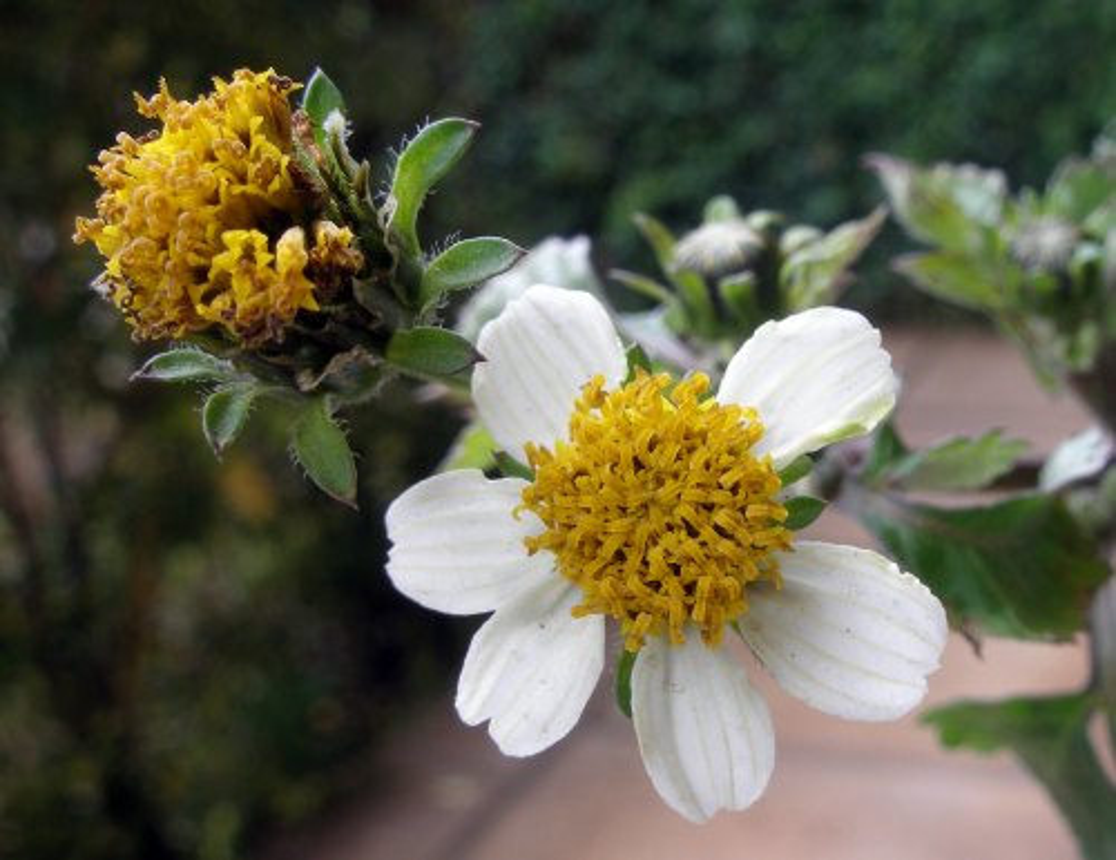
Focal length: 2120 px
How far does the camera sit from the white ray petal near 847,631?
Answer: 10.2 centimeters
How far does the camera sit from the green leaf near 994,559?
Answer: 12.9 centimeters
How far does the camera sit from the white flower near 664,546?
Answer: 10.4 centimeters
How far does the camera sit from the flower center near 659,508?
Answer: 10.5 centimeters
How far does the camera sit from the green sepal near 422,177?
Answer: 10.3 centimeters
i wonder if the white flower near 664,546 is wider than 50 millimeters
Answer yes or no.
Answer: no
